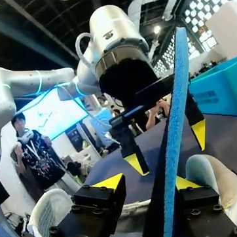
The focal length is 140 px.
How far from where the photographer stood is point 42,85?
51.3 centimetres

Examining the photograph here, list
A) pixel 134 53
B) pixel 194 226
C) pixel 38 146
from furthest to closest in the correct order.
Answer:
pixel 38 146 > pixel 134 53 > pixel 194 226

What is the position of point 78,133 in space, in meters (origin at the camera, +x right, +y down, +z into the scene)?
(-1.507, 0.547, 4.943)

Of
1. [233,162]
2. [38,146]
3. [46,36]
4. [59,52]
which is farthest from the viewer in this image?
[59,52]

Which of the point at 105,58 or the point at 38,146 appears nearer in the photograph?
the point at 105,58

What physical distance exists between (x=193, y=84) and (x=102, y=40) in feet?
1.263

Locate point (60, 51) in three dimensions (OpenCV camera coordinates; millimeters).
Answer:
(-2938, -3172, 5682)

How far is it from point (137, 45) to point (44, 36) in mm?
6295

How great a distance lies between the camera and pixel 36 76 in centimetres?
48.0

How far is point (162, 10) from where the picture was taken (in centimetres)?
524.3

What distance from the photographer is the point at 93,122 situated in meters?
3.389

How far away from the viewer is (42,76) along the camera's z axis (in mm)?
508

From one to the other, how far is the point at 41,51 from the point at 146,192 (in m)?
6.213

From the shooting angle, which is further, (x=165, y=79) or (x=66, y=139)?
(x=66, y=139)

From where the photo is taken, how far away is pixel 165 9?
5060 mm

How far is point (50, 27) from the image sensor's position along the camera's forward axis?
436.0 cm

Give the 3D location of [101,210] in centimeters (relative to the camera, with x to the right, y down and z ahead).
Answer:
(-1.3, 5.5, 7.0)

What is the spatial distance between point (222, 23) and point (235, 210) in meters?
6.501

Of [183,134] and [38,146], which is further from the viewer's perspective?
[38,146]

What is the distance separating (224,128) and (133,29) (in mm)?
333

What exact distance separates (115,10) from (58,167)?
1.604 meters

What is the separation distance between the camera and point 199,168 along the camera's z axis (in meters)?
0.081

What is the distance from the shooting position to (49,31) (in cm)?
450.2
